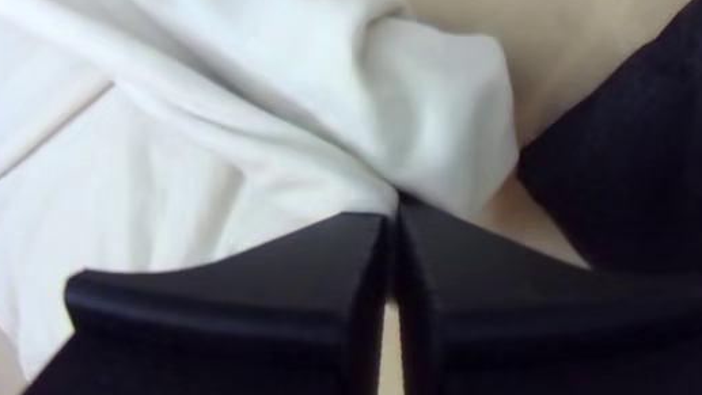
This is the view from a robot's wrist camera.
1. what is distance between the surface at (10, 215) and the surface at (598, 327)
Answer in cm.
Around 37.1cm.
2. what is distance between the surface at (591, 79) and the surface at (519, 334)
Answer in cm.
Around 13.0cm.
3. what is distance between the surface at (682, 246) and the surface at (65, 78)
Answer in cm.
Around 30.4cm.
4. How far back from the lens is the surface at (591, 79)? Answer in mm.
Around 140mm.
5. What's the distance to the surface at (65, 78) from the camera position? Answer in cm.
Around 23.7cm.
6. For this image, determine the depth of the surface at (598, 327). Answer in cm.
Around 3.8cm.
